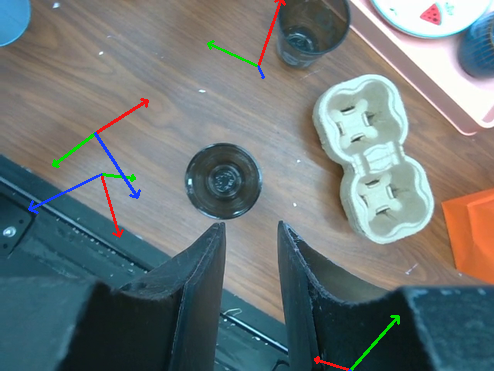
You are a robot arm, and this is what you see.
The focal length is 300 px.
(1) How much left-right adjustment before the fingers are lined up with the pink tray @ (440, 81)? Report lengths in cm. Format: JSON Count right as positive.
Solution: {"right_cm": 28.1}
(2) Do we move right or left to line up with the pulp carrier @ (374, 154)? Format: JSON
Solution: {"estimate": "right"}
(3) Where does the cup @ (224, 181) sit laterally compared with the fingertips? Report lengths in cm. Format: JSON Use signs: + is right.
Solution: {"right_cm": -4.1}
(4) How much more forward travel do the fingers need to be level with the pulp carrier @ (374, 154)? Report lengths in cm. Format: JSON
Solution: {"estimate_cm": 20.0}
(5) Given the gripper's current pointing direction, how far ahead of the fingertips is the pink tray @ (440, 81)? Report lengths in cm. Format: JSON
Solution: {"estimate_cm": 33.1}
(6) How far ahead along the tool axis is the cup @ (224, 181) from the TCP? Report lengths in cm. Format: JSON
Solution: {"estimate_cm": 21.2}
